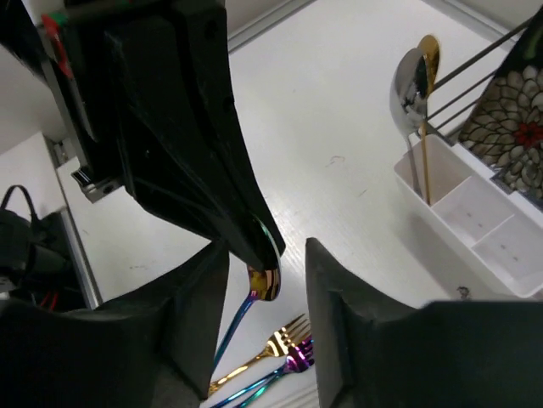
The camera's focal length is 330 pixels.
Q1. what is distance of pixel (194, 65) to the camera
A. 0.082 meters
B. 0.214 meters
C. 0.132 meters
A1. C. 0.132 meters

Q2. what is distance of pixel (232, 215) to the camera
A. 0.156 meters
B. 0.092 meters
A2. A. 0.156 meters

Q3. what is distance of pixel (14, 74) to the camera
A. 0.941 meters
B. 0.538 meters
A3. B. 0.538 meters

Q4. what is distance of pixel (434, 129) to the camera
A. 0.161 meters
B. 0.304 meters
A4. B. 0.304 meters

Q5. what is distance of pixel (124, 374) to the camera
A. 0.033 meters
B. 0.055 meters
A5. B. 0.055 meters

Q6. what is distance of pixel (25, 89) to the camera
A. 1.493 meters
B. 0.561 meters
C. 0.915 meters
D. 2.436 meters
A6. B. 0.561 meters

